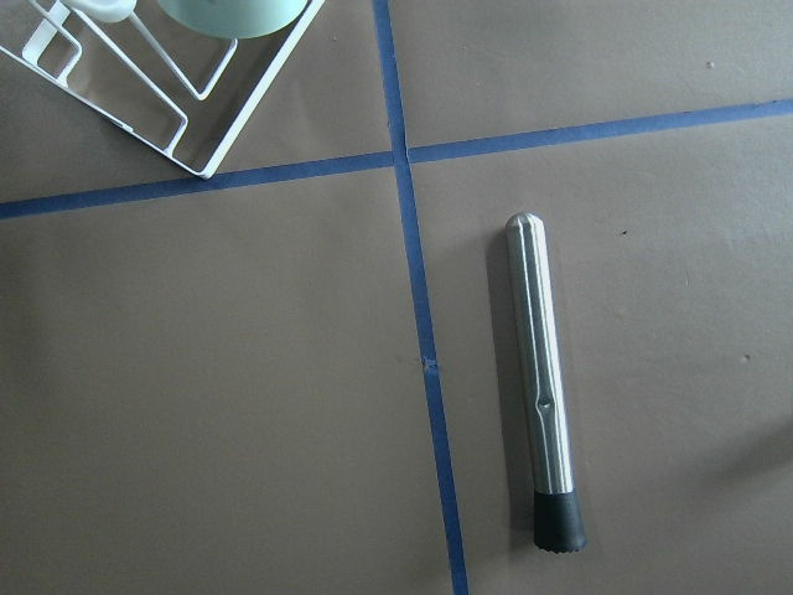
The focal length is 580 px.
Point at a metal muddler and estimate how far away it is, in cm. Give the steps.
Location: (558, 513)
Opposite edges: (530, 214), (561, 552)
Size in pixels = √((561 − 530)² + (552 − 214)²) = 339 px
Real size ≈ 20.8 cm
Distance = focal length × real size ÷ size in pixels = 580 × 20.8 ÷ 339 = 35.6 cm
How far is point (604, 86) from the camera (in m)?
0.369
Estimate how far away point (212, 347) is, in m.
0.363
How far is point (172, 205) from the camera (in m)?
0.360
